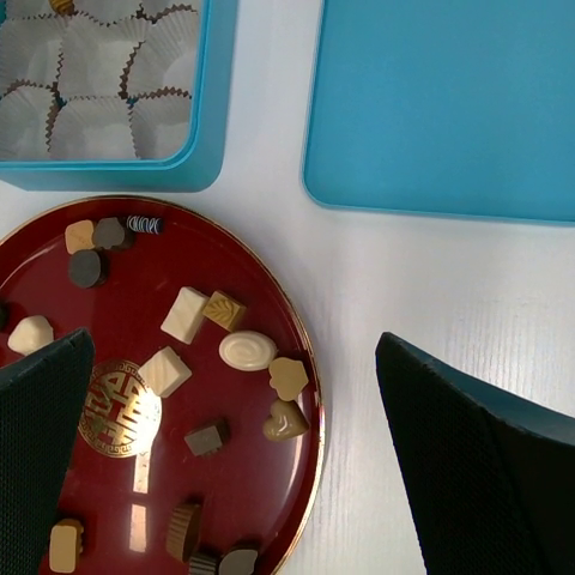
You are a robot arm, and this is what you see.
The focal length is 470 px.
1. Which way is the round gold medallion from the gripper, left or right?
left
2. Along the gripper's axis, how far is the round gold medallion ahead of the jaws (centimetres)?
6 cm
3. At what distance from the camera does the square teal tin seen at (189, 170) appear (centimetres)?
30 cm
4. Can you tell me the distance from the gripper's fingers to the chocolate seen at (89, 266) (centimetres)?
22 cm
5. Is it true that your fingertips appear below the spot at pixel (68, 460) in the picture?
no
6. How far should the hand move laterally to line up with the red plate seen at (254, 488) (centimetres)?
right by 1 cm
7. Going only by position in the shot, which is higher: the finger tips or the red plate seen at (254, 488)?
the finger tips
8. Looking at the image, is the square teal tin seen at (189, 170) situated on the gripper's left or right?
left
